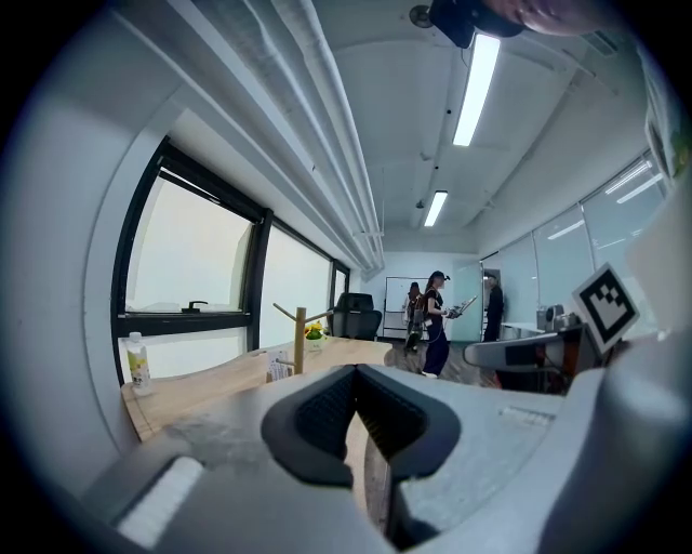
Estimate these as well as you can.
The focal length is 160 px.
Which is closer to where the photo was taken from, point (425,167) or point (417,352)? point (425,167)
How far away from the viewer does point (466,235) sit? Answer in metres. 3.89
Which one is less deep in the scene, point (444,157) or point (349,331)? point (349,331)
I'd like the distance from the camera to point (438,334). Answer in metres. 2.21
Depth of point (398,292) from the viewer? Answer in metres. 3.88
